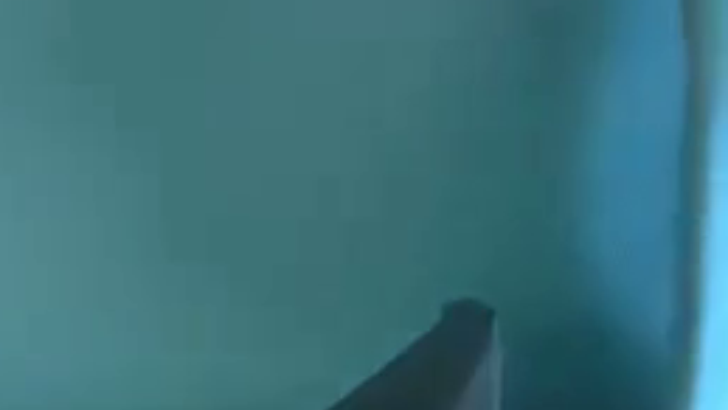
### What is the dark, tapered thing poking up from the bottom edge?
It looks like the tip of one of the gripper's fingers.

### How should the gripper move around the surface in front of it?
Move slowly and touch it gently, since the view is too blurry to tell what it is.

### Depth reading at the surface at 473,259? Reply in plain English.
Looks like 168 mm.

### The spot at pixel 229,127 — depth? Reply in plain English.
It's roughly 157 mm from the lens.

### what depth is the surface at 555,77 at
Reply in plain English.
Looks like 164 mm.

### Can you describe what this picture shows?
It is a blurry close-up of a smooth teal surface with a brighter blue area along the right side and a dark pointed shape at the bottom.

